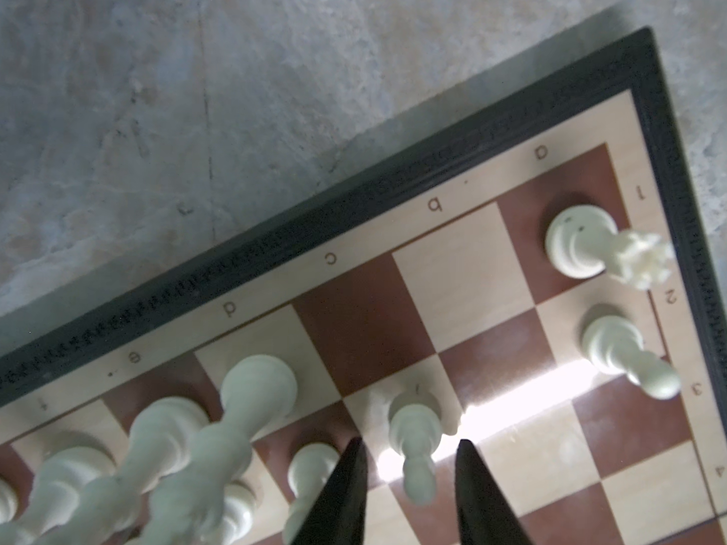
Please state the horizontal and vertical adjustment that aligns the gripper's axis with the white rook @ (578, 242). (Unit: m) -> Move 0.043 m to the right and 0.053 m up.
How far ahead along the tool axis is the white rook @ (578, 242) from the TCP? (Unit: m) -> 0.016 m.
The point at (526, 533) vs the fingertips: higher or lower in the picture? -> In the picture, the point at (526, 533) appears lower than the fingertips.
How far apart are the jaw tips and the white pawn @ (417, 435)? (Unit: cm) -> It measures 0.6 cm.
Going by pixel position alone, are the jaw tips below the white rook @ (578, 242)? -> Yes.
